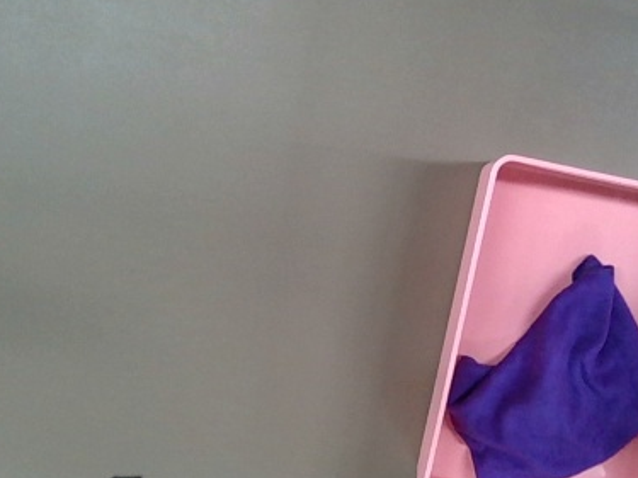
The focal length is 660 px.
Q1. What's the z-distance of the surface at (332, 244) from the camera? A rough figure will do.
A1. About 59 centimetres.

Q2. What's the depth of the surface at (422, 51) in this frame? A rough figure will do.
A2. About 55 centimetres.

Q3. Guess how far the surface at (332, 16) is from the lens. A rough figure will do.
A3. About 55 centimetres.

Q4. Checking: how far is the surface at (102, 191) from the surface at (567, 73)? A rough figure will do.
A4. About 41 centimetres.

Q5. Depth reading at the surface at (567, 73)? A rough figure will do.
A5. About 54 centimetres.

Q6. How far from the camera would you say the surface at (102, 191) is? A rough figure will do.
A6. About 59 centimetres.

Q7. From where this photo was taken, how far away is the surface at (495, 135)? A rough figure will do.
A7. About 56 centimetres.

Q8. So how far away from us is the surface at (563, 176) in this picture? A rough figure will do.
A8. About 54 centimetres.

